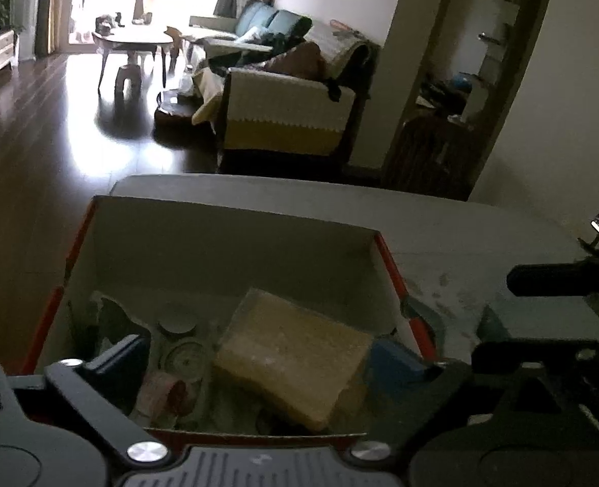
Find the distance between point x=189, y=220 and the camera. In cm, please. 33.2 centimetres
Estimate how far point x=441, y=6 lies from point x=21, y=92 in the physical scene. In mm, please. 3249 millimetres
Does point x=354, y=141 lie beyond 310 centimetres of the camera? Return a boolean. false
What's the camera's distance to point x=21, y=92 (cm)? 242.5 centimetres
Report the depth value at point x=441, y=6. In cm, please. 182.2 centimetres
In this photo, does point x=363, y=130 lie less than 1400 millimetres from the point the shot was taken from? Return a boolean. false
